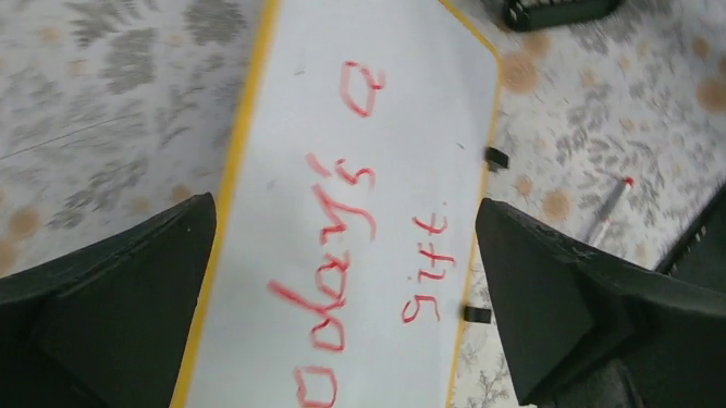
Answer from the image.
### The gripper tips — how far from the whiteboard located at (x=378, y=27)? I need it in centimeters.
18.6cm

